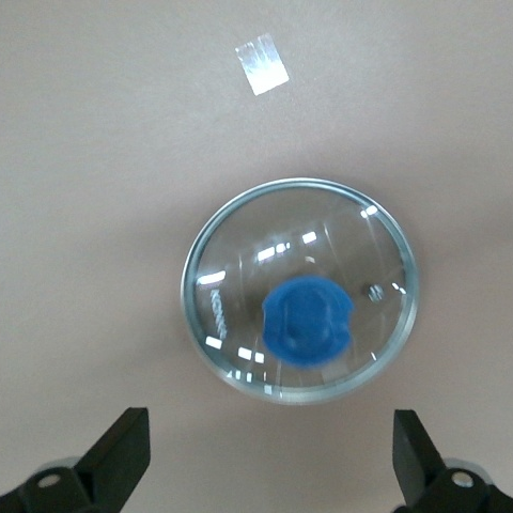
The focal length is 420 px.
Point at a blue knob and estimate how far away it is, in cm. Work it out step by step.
Location: (307, 322)
Endpoints: (306, 368), (309, 276)
Span in the image = √((309 − 306)² + (368 − 276)²) = 92 px
True span ≈ 5.9 cm
Distance = focal length × true span ÷ span in the image = 420 × 5.9 ÷ 92 = 26.9 cm
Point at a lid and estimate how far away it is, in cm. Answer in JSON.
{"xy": [300, 291], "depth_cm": 24.7}
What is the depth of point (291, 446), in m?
0.34
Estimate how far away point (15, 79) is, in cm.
25.2
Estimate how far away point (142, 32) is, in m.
0.25
